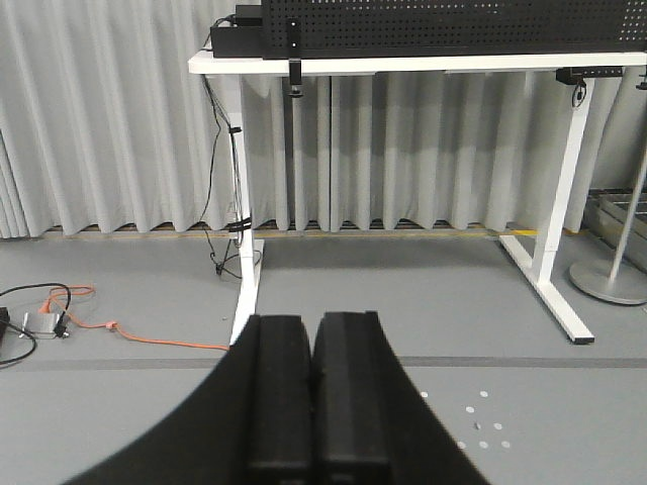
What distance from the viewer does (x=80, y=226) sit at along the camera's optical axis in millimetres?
2198

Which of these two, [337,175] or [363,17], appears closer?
[363,17]

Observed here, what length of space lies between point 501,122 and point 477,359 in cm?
99.5

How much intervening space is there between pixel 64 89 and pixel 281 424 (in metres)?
2.165

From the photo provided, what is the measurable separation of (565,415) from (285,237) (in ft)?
4.136

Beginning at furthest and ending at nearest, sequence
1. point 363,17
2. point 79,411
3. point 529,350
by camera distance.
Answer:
point 529,350, point 79,411, point 363,17

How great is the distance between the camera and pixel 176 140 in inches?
80.50

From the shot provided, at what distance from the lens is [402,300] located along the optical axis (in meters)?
1.757

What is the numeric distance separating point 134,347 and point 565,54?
4.716 feet

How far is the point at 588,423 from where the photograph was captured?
1.273 metres

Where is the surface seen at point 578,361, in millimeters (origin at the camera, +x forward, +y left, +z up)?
(1478, -784, -409)

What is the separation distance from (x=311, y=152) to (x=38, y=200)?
1.170 metres

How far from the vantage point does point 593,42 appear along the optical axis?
122.1 centimetres

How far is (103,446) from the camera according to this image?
121.8 cm

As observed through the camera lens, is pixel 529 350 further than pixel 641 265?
No

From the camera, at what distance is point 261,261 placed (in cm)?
198.3

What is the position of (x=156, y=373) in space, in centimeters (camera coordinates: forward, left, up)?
(143.4, 44.3, -43.3)

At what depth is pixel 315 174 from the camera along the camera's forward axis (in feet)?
6.889

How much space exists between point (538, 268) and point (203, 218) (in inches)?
53.98

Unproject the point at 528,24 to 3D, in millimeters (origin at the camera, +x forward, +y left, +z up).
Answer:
(1197, -516, 471)

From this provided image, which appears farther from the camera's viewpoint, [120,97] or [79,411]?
[120,97]

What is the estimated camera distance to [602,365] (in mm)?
1462

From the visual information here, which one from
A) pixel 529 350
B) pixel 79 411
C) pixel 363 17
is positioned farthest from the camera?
pixel 529 350
